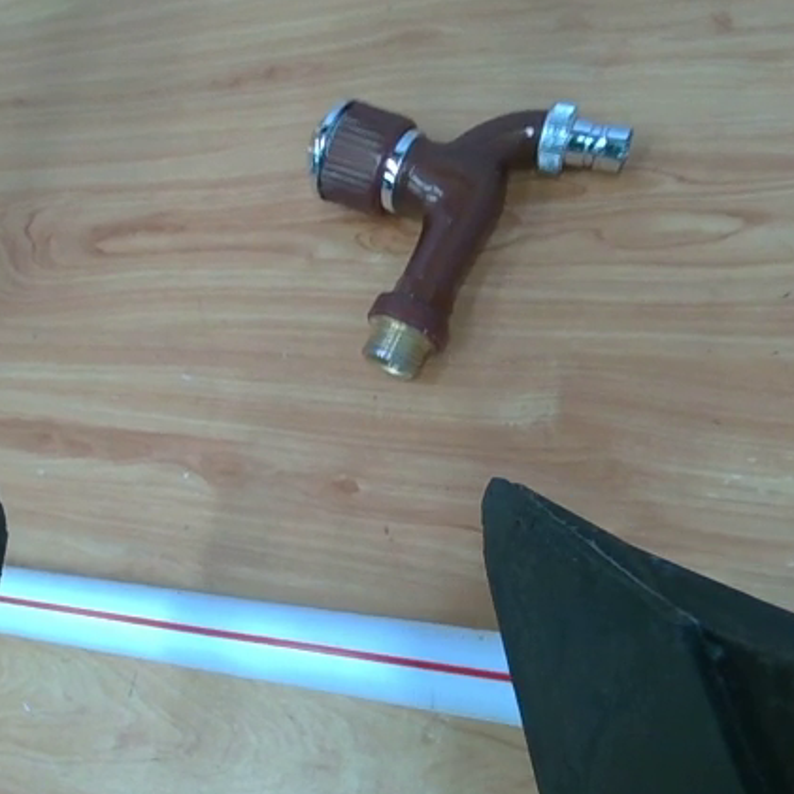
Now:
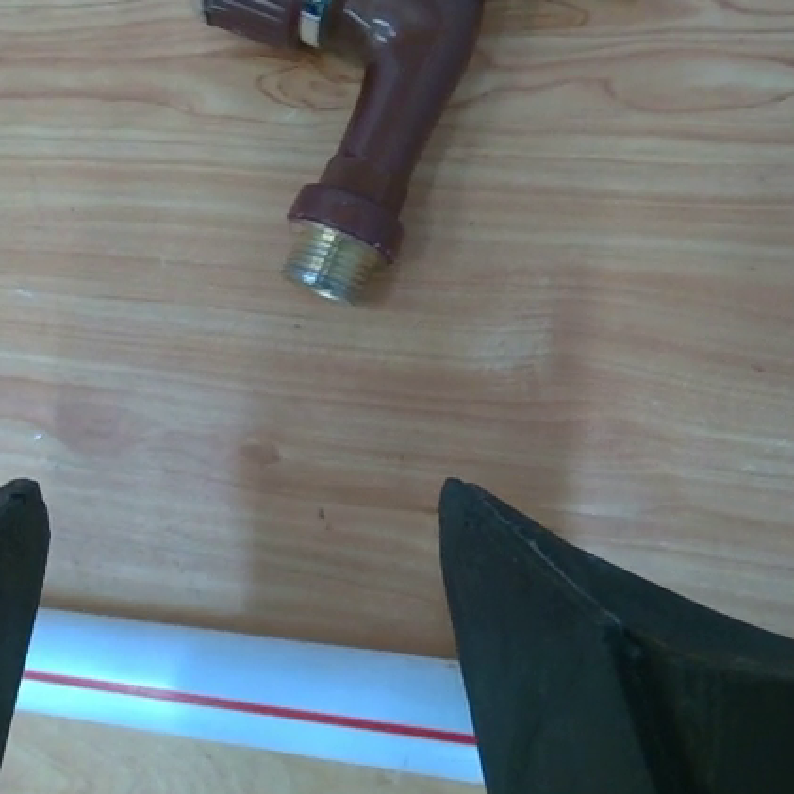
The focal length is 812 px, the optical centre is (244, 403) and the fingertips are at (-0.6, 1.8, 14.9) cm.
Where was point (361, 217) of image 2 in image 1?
[415, 312]
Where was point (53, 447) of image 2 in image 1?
[197, 483]
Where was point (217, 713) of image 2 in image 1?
[304, 673]
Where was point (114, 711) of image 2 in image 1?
[227, 671]
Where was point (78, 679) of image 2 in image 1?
[203, 649]
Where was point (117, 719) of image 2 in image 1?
[230, 676]
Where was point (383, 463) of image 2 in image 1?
[434, 492]
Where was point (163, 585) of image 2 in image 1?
[266, 581]
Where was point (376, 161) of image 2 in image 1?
[428, 278]
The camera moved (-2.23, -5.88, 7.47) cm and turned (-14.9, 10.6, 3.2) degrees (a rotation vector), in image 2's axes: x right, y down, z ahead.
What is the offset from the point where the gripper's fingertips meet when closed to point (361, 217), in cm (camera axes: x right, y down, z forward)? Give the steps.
Match in image 1: (415, 312)
Lens distortion: small
Without the rotation = (415, 312) rotated by (14.9, -10.6, -3.2) degrees = (256, 85)
Shift in y = 85 − 217 = -132 px
Pixels from centre = 85 − 403 = -318 px
Depth = (focal length × move down − pixels from centre × move ahead) ÷ shift = (812 × (-5.88) − (-318) × 7.47) ÷ (-132) = (-4774.56 − (-2375.46)) ÷ (-132) = -2399.1 ÷ (-132) = 18.2 cm
Right of the camera = (x − centre x) × depth ÷ focal length = (361 − 244) × 18.2 ÷ 812 = 2.6 cm
Down from the camera = (y − centre y) × depth ÷ focal length = (217 − 403) × 18.2 ÷ 812 = -4.2 cm
From the fingertips = (right, down, depth) − fingertips = (2.6, -4.2, 18.2) − (-0.6, 1.8, 14.9) = (3.2, -6.0, 3.3) cm
Between the fingers? no
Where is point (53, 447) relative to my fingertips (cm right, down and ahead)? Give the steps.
Match in image 1: (197, 483)
Lens distortion: small
Without the rotation = (197, 483) rotated by (14.9, -10.6, -3.2) degrees = (40, 276)
Shift in y = 276 − 447 = -171 px
Pixels from centre = 276 − 403 = -127 px
Depth = (focal length × move down − pixels from centre × move ahead) ÷ shift = (812 × (-5.88) − (-127) × 7.47) ÷ (-171) = (-4774.56 − (-948.69)) ÷ (-171) = -3825.87 ÷ (-171) = 22.4 cm
Right of the camera = (x − centre x) × depth ÷ focal length = (53 − 244) × 22.4 ÷ 812 = -5.3 cm
Down from the camera = (y − centre y) × depth ÷ focal length = (447 − 403) × 22.4 ÷ 812 = 1.2 cm
From the fingertips = (right, down, depth) − fingertips = (-5.3, 1.2, 22.4) − (-0.6, 1.8, 14.9) = (-4.7, -0.6, 7.5) cm
Between the fingers? no
